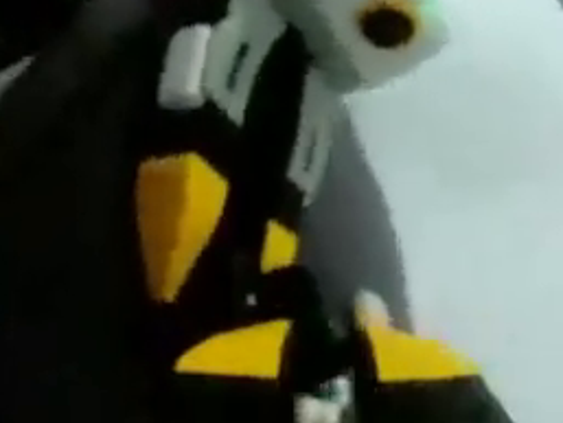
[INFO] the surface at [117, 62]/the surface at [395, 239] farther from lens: The surface at [395, 239].
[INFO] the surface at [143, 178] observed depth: 15.6 cm.
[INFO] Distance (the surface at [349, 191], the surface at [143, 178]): 41.7 cm.
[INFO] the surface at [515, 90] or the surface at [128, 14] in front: The surface at [128, 14].
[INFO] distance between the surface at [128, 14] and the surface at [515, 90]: 107.6 cm.
